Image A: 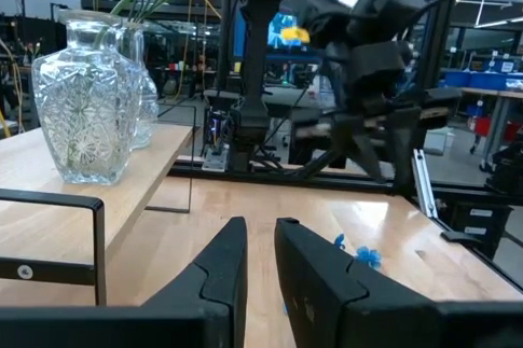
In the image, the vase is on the left.
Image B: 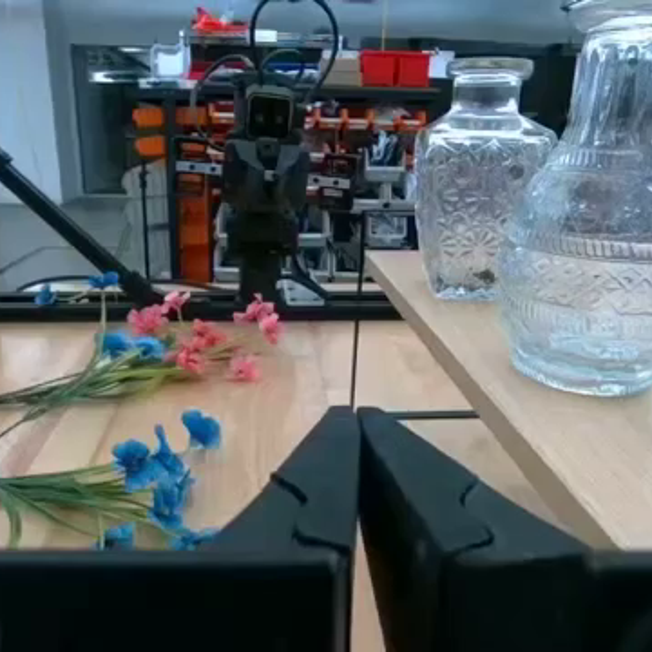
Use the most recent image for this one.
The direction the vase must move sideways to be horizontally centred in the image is left.
